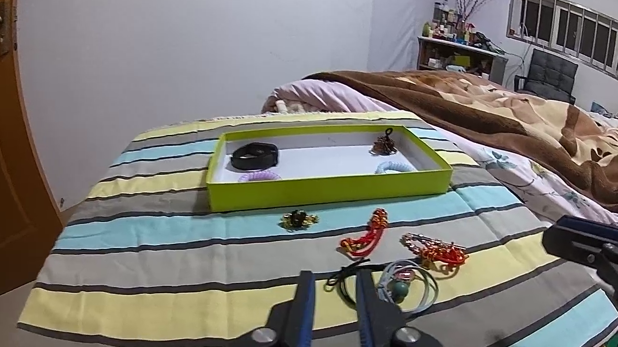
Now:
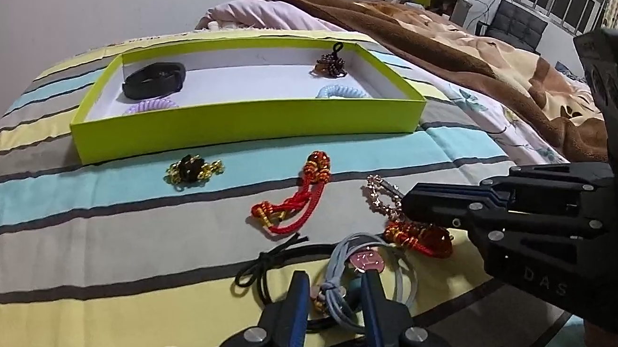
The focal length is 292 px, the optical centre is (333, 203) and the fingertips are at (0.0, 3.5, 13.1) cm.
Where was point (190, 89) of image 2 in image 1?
[283, 164]
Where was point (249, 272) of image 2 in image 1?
[335, 278]
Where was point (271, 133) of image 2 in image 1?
[347, 197]
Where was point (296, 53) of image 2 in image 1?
[357, 136]
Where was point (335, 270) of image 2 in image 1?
[385, 278]
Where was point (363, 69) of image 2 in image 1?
[409, 146]
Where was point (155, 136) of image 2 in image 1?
[267, 197]
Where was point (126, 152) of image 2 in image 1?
[246, 206]
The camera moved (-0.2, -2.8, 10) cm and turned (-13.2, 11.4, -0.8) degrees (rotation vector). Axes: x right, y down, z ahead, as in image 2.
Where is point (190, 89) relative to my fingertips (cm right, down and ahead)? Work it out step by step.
In image 1: (283, 164)
Lens distortion: too large to triangulate
Estimated depth ≈ 23.1 cm
Right of the camera ≈ -13.3 cm
Down from the camera ≈ -10.6 cm
From the fingertips = (right, down, depth) - fingertips = (-13.3, -10.6, 23.1) - (0.0, 3.5, 13.1) = (-13.3, -14.1, 10.0) cm
Would closing now pinch that exact spot? no
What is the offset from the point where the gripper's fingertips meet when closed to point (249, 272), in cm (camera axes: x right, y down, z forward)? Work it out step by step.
In image 1: (335, 278)
Lens distortion: small
With the camera's turn undone = (335, 278) rotated by (13.2, -11.4, 0.8) degrees = (276, 209)
Disparity in y = 209 - 272 = -63 px
Pixels from centre = 209 - 203 = 6 px
Depth = (focal length · move down - pixels from centre · move ahead) / disparity = (292 · (-2.8) - 6 · 10) / (-63) = (-817.6 - 60) / (-63) = -877.6 / (-63) = 13.9 cm
Right of the camera ≈ -4.2 cm
Down from the camera ≈ 3.4 cm
From the fingertips = (right, down, depth) - fingertips = (-4.2, 3.4, 13.9) - (0.0, 3.5, 13.1) = (-4.2, -0.1, 0.8) cm
Would closing now pinch that exact spot? maybe
